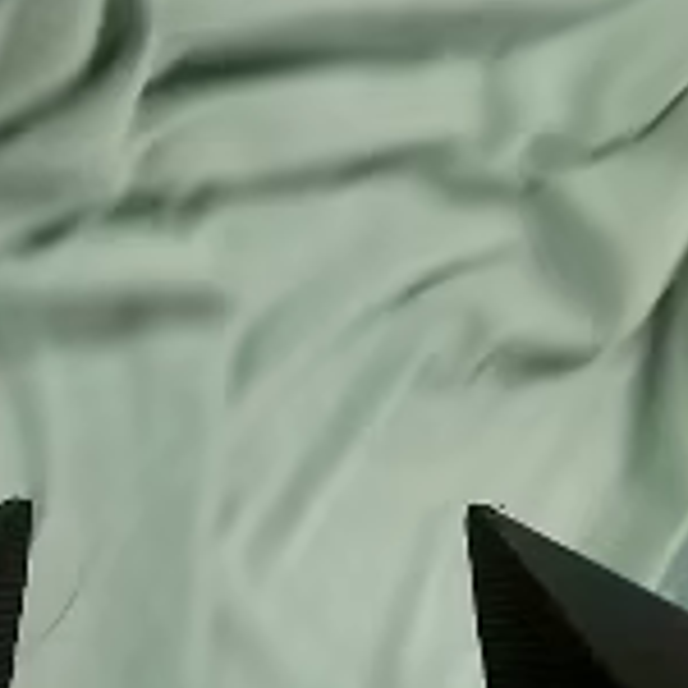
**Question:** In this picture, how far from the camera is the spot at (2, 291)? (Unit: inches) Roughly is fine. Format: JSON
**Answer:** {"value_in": 13}

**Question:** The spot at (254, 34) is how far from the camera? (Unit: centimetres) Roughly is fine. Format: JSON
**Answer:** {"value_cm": 39}

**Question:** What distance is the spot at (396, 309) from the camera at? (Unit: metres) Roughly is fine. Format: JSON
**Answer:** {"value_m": 0.43}

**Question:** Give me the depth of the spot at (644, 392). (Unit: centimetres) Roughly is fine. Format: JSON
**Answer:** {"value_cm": 52}

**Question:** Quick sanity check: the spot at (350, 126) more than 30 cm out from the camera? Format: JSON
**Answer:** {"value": true}

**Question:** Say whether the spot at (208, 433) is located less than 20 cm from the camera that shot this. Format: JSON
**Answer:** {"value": false}

